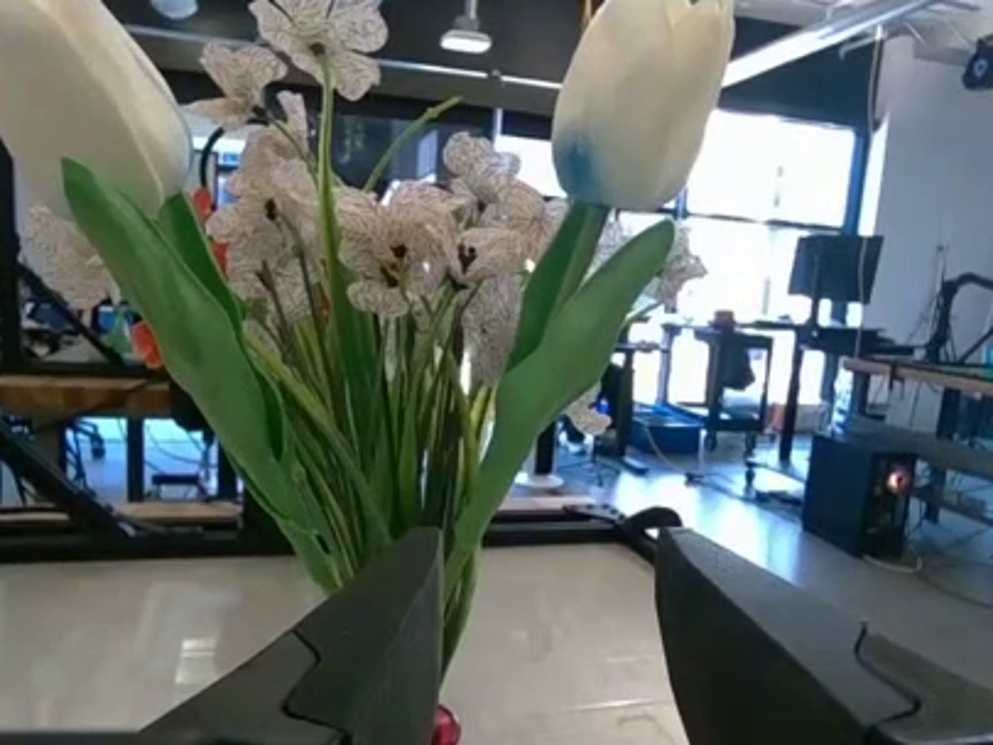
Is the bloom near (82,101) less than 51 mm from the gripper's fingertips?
No.

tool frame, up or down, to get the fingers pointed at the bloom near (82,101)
In the gripper's own frame, pointing straight at the bloom near (82,101) requires the gripper to move up.

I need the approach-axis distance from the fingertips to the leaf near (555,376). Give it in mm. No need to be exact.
In the gripper's forward direction, the gap from the tips to the leaf near (555,376) measures 88 mm.

